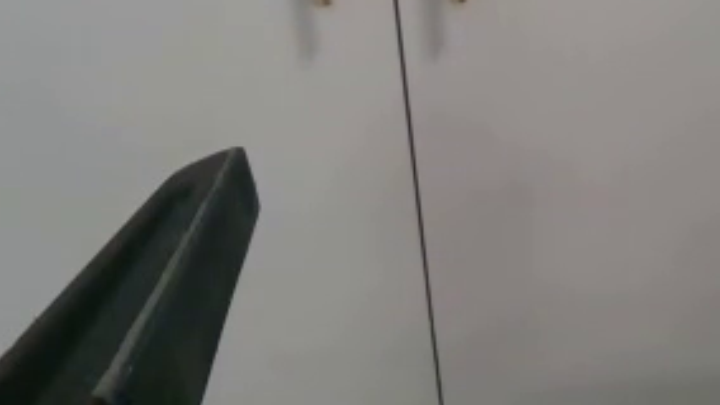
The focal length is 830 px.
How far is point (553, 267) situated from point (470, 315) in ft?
0.275

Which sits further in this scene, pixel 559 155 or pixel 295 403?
pixel 295 403

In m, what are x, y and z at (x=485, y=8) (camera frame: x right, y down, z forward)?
(0.080, -0.121, 0.512)

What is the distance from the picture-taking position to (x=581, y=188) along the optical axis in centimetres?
58.4

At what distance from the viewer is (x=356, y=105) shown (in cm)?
56.4

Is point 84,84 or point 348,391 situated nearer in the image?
point 84,84

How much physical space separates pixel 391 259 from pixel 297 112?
0.467 feet

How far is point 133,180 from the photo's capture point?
0.622 meters

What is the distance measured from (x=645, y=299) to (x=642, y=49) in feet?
0.735

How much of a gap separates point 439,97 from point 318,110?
0.270 ft

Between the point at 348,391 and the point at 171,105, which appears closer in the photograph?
the point at 171,105

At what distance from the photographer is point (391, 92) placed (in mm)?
555

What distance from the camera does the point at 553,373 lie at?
0.704 metres

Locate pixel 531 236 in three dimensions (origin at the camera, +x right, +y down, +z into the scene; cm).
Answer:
(13.1, 2.6, 61.6)

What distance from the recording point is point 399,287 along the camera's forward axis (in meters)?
0.659

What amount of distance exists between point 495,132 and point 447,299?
161mm

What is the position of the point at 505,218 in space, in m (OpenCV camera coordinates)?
(0.110, 0.013, 0.609)

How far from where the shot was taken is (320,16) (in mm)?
528

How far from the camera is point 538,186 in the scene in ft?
1.930

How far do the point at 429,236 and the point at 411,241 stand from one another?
0.57 inches

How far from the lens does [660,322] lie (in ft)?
2.147
